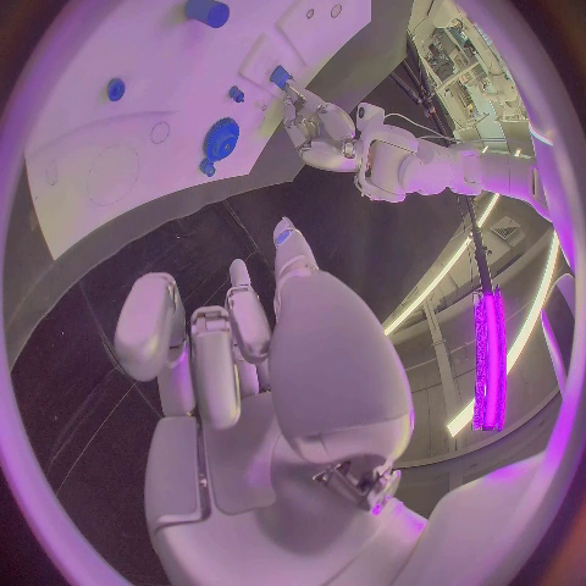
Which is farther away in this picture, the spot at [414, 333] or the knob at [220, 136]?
spot at [414, 333]

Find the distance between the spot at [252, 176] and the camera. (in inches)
15.7

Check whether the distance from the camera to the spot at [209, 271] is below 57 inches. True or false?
true

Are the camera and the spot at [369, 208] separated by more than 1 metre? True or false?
false

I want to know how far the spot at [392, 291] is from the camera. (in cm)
103.6

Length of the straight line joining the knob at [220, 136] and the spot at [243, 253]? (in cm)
72.8

